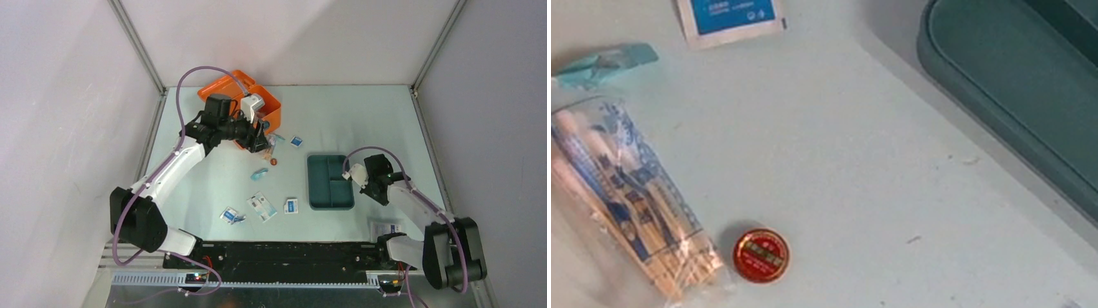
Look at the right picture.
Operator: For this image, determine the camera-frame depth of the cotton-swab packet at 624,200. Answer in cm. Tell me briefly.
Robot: Somewhere near 30.7cm.
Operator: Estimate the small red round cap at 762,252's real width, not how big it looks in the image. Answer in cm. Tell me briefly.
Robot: Best guess: 2.7cm.
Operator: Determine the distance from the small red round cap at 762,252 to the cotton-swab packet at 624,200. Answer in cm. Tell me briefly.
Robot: roughly 6.5cm
